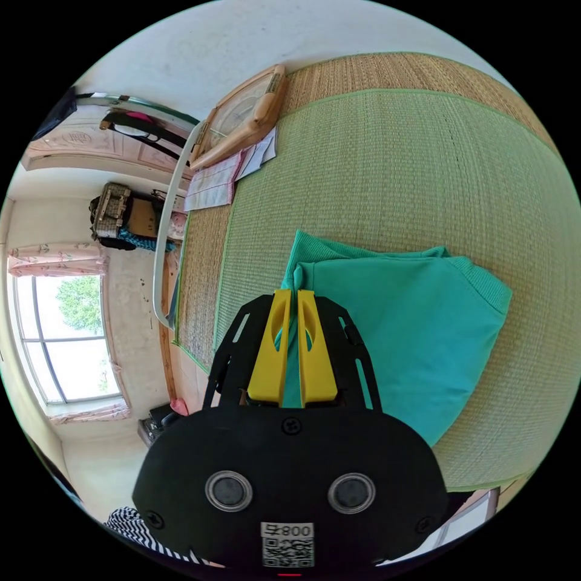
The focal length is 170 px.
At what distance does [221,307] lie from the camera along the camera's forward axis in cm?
46.6

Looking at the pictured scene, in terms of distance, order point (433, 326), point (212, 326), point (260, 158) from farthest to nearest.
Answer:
point (212, 326) → point (260, 158) → point (433, 326)

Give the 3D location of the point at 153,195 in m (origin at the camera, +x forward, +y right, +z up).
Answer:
(1.506, -1.788, 1.287)

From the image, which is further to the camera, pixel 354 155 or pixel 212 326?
pixel 212 326

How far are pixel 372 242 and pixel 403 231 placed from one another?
54 millimetres

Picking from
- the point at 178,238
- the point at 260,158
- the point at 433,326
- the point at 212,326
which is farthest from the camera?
the point at 178,238

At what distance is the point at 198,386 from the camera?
2104 mm

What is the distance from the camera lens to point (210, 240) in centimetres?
51.3

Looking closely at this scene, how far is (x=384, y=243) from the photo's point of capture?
23.5cm

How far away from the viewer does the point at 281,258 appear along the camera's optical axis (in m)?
0.34

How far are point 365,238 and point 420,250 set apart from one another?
89mm

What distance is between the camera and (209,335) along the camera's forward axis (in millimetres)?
514

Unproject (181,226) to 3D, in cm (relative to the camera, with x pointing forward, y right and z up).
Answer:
(175.3, -139.5, 87.7)

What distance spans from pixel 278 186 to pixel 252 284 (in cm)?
23.9

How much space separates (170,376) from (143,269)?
213.0 centimetres

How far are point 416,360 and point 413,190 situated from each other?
0.882 feet

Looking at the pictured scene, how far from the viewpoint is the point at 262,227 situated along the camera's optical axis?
374mm

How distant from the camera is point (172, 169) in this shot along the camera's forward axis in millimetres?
1210

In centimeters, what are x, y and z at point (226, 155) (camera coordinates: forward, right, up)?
(43.8, -22.7, 47.9)

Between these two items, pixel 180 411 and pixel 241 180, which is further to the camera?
pixel 180 411

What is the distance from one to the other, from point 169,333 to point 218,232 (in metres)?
3.03

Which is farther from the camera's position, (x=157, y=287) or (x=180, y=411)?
(x=180, y=411)

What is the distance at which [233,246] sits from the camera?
435mm
